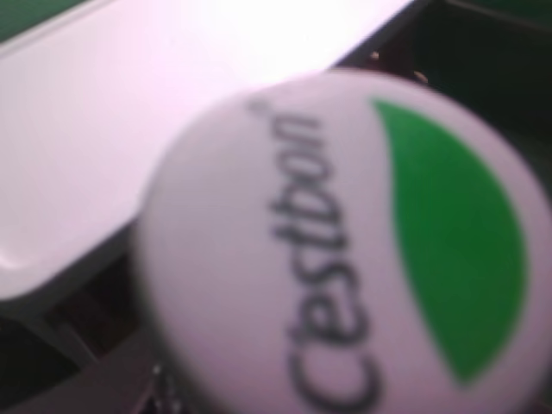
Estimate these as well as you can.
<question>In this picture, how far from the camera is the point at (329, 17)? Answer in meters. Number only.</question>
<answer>0.305</answer>
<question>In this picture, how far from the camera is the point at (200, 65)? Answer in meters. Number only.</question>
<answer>0.288</answer>
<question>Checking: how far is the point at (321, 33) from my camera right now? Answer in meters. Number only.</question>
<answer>0.293</answer>
